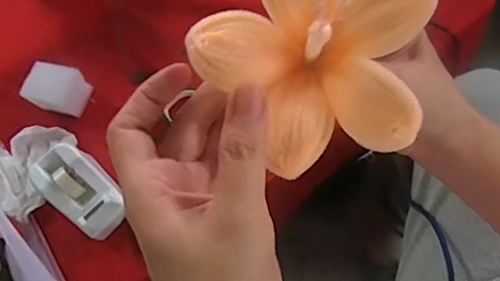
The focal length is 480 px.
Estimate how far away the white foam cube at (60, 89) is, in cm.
55.8
